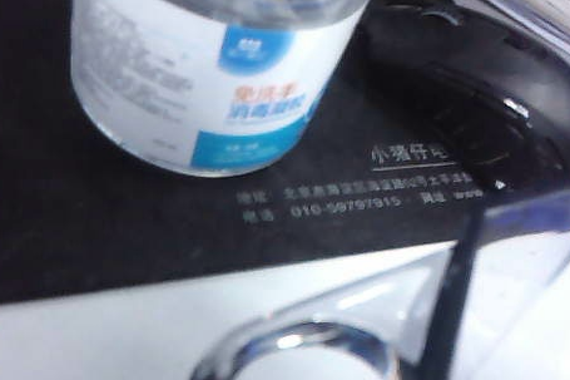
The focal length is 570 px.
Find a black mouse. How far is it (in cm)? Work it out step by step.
Position in the image: (520, 118)
Edges: (442, 139), (535, 41)
Size in the image = sqrt((535 - 442)^2 + (139 - 41)^2) = 135 px
Real size ≈ 5.4 cm
Depth = focal length * real size / size in the image = 570 * 5.4 / 135 = 22.8 cm
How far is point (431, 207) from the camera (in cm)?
21.0
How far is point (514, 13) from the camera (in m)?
0.318
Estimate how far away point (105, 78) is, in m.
0.158
